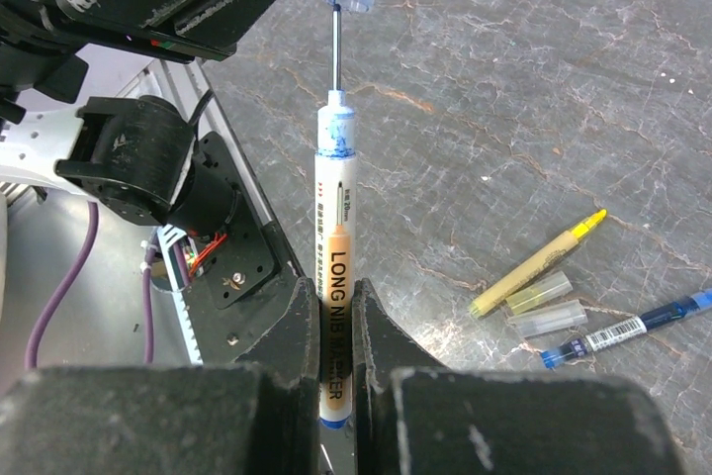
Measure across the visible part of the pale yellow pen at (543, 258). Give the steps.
Physical size ≈ 10.6 cm
Edge pixels: (470, 313), (606, 211)
Size in the image = √((606 − 470)² + (313 − 211)²) = 170 px
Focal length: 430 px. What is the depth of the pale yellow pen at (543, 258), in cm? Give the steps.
Distance from the camera = focal length × physical size ÷ size in the image = 430 × 10.6 ÷ 170 = 26.8 cm
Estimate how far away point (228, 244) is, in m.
0.396
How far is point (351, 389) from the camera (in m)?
0.041
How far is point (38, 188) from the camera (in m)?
0.603
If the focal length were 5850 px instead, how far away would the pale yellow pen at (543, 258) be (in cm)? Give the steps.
Distance from the camera = focal length × physical size ÷ size in the image = 5850 × 10.6 ÷ 170 = 364.8 cm
